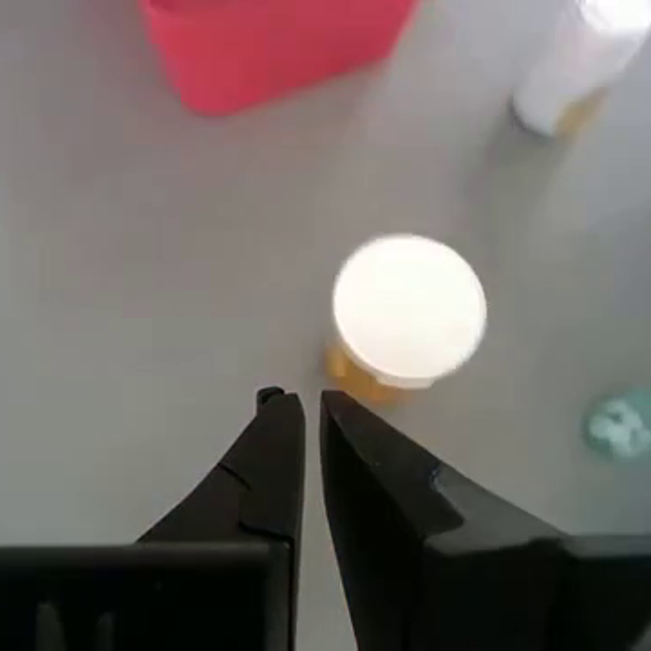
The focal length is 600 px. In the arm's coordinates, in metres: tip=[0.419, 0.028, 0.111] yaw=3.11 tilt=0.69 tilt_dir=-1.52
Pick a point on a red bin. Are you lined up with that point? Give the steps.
Red bin: at (245, 47)
Going straight down, the gripper lands at: (314, 475)
Offset right in the picture: about -0.025 m
Offset up in the picture: about 0.157 m
Picture right, in the arm's axes = (cos(yaw), sin(yaw)) = (cos(3.11), sin(3.11)) = (-1.000, 0.032)
Picture up, in the arm's axes = (-sin(yaw), cos(yaw)) = (-0.032, -1.000)
Move = offset right * picture right + offset up * picture up = -0.025 * (-1.000, 0.032) + 0.157 * (-0.032, -1.000) = (0.020, -0.158) m
Target = tip + move = (0.419, 0.028) + (0.020, -0.158) = (0.439, -0.130) m
Length of the move = sqrt(0.020^2 + (-0.158)^2) = 0.159 m
Lined up (within 0.02 m)? 0.159 >= 0.02, so no
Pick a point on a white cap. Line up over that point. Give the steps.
White cap: at (405, 295)
Going straight down, the gripper lands at: (314, 475)
Offset right in the picture: about 0.026 m
Offset up in the picture: about 0.045 m
Picture right, in the arm's axes = (cos(yaw), sin(yaw)) = (cos(3.11), sin(3.11)) = (-1.000, 0.032)
Picture up, in the arm's axes = (-sin(yaw), cos(yaw)) = (-0.032, -1.000)
Move = offset right * picture right + offset up * picture up = 0.026 * (-1.000, 0.032) + 0.045 * (-0.032, -1.000) = (-0.027, -0.044) m
Target = tip + move = (0.419, 0.028) + (-0.027, -0.044) = (0.392, -0.016) m
Length of the move = sqrt((-0.027)^2 + (-0.044)^2) = 0.052 m
Lined up to begin with (within 0.02 m)? 0.052 >= 0.02, so no
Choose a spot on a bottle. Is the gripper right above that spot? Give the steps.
Bottle: at (603, 29)
Going straight down, the gripper lands at: (314, 475)
Offset right in the picture: about 0.104 m
Offset up in the picture: about 0.148 m
Picture right, in the arm's axes = (cos(yaw), sin(yaw)) = (cos(3.11), sin(3.11)) = (-1.000, 0.032)
Picture up, in the arm's axes = (-sin(yaw), cos(yaw)) = (-0.032, -1.000)
Move = offset right * picture right + offset up * picture up = 0.104 * (-1.000, 0.032) + 0.148 * (-0.032, -1.000) = (-0.109, -0.145) m
Target = tip + move = (0.419, 0.028) + (-0.109, -0.145) = (0.310, -0.117) m
Length of the move = sqrt((-0.109)^2 + (-0.145)^2) = 0.181 m
Lined up (within 0.02 m)? 0.181 >= 0.02, so no
